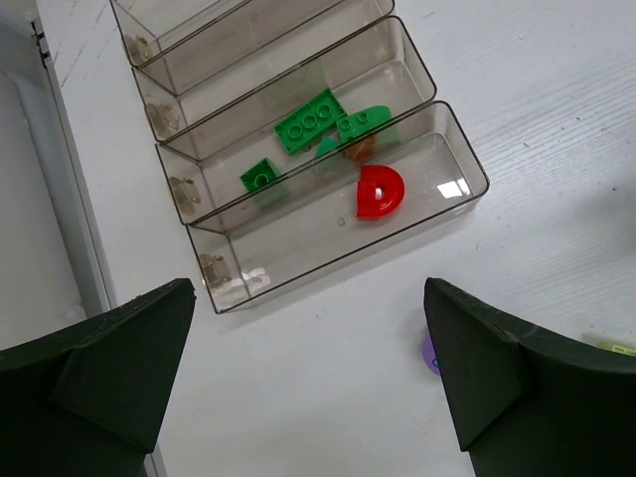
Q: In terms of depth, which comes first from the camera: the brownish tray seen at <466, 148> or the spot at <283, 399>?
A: the brownish tray seen at <466, 148>
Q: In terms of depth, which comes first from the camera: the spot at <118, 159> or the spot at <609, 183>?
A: the spot at <609, 183>
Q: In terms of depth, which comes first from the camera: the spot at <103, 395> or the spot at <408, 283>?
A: the spot at <103, 395>
